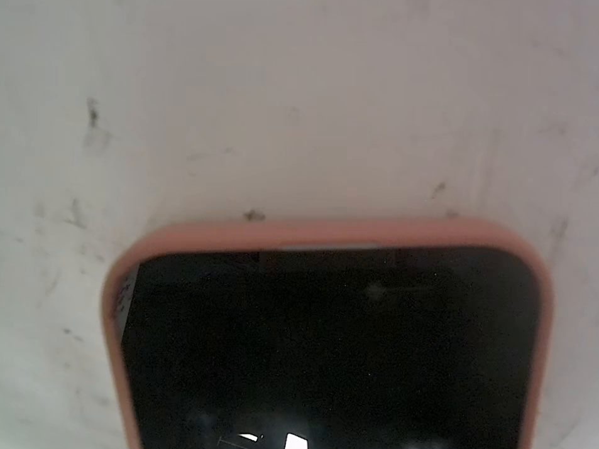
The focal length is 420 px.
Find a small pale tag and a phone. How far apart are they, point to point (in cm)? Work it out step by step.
Small pale tag: pixel (125, 297), depth ~ 6.7 cm
Phone: pixel (330, 361), depth ~ 7.2 cm
Gap across the image ~ 3.4 cm
Depth gap = 7.2 - 6.7 = 0.5 cm
Distance = sqrt(gap across the image**2 + depth gap**2) = sqrt(3.4**2 + 0.5**2) = 3.4 cm
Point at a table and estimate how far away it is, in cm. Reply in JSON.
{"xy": [396, 68], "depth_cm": 6.8}
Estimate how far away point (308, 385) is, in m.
0.073
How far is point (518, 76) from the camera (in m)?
0.069
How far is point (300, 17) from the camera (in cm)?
6.5
